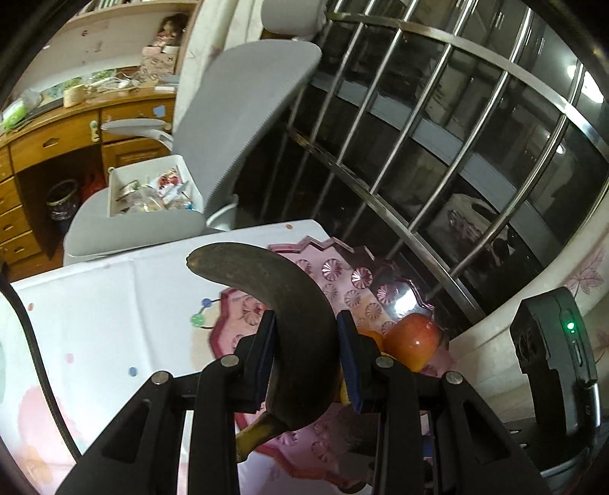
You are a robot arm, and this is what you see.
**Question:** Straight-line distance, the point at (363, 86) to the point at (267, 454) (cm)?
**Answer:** It comes to 61.1 cm.

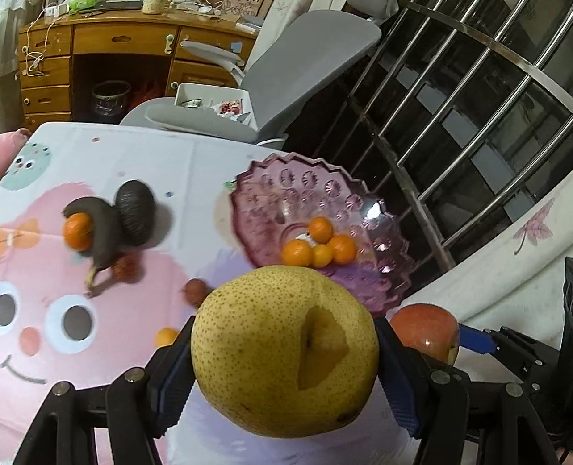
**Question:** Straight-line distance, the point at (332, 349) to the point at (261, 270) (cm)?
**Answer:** It comes to 3.6 cm.

